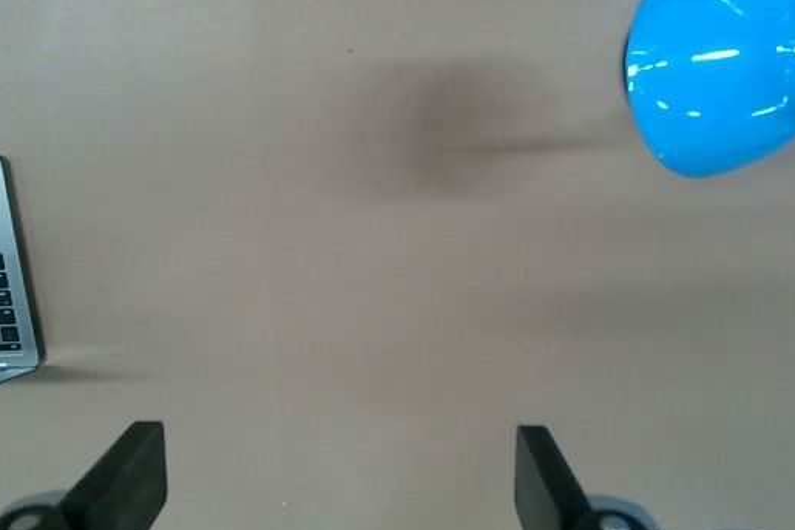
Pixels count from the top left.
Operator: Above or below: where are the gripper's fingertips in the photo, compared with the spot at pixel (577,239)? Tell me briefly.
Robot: The gripper's fingertips appear below the spot at pixel (577,239) in the photo.
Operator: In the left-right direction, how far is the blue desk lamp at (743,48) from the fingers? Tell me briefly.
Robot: Probably 173mm right.
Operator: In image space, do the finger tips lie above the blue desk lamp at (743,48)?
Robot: No.
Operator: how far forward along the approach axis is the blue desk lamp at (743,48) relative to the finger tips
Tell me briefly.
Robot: Estimated 116mm.
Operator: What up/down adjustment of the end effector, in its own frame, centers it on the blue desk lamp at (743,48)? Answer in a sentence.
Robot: Move 124mm up.
